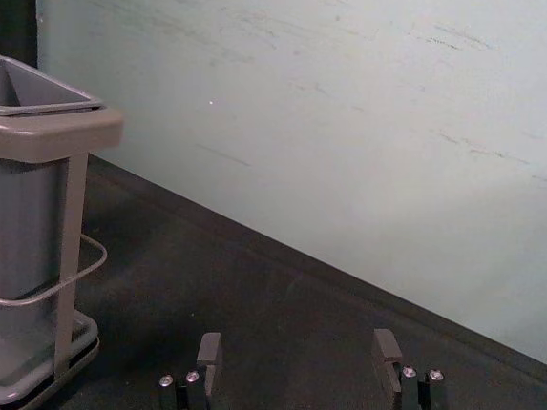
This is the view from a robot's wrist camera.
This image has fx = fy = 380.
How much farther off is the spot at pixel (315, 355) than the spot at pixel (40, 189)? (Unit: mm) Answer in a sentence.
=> The gap is 151 mm.
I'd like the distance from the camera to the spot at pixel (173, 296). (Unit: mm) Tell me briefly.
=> Roughly 313 mm from the viewpoint.
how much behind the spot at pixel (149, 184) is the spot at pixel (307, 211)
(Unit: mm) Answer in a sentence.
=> The spot at pixel (307, 211) is farther by 302 mm.
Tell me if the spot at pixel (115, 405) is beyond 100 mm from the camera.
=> Yes.
